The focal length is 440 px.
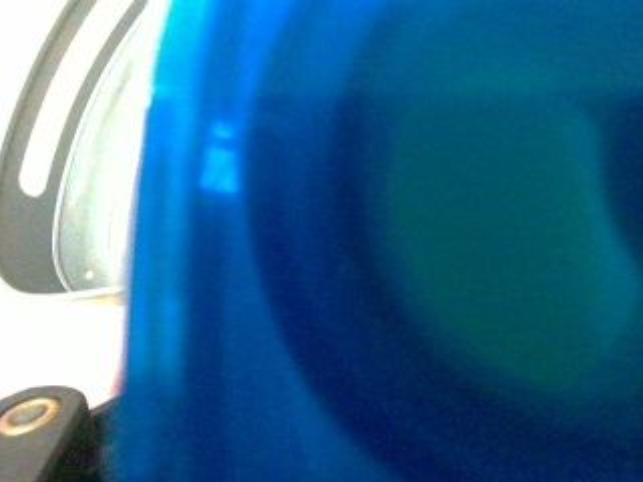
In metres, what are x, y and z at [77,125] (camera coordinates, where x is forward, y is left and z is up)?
(0.223, 0.118, 0.056)

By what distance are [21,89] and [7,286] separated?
81 millimetres

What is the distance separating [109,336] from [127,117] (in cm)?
10.6

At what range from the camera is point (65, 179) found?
22.0 centimetres

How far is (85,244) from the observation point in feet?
0.70

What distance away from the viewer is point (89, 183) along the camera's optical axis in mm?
220

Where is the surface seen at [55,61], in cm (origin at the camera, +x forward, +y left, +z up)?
(20.0, 11.5, 7.8)

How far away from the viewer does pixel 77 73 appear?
8.78 inches

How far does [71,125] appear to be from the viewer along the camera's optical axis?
221 millimetres

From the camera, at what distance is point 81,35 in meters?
0.21

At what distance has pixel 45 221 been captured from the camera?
210 mm

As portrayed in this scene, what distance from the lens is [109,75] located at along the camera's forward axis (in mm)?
226

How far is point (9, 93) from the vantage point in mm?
238

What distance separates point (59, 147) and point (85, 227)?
4.0cm

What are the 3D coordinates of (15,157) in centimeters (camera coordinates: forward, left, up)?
(19.3, 12.7, 3.5)
